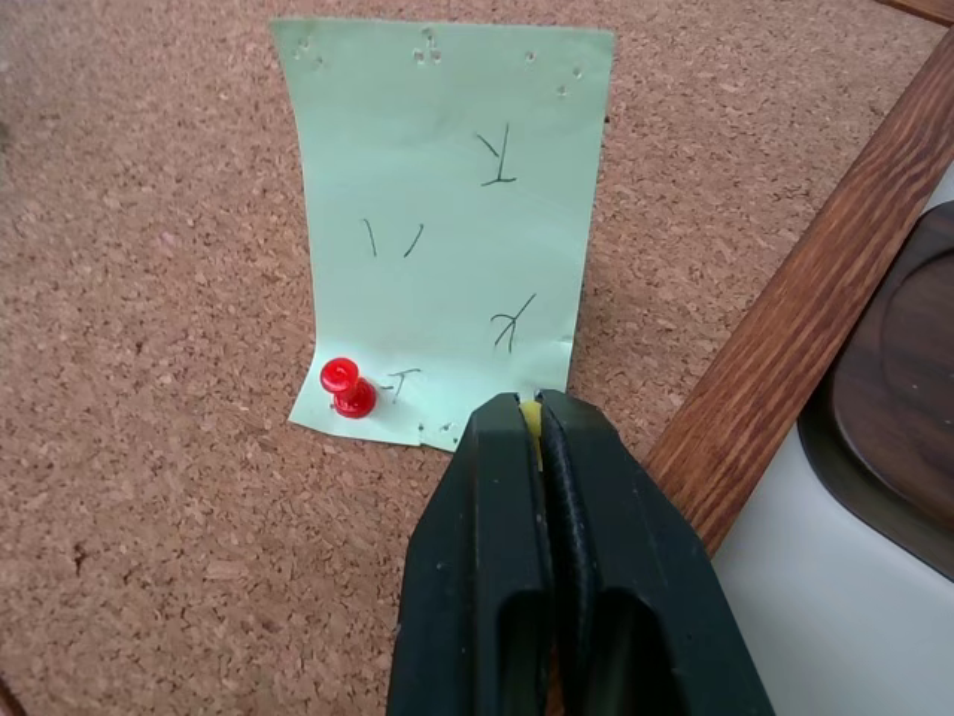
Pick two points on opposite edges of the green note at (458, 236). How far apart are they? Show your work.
Actual size: about 4.9 cm
Edge pixels: (308, 231), (587, 242)
Size in pixels = sqrt((587 - 308)^2 + (242 - 231)^2) = 279 px
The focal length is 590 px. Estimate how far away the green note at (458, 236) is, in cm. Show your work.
Distance = focal length * actual size / size in pixels = 590 * 4.9 / 279 = 10.4 cm
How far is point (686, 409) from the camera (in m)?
0.111
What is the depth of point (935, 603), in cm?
10.9
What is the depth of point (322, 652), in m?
0.093
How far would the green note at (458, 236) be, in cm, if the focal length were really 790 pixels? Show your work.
Distance = focal length * actual size / size in pixels = 790 * 4.9 / 279 = 13.9 cm
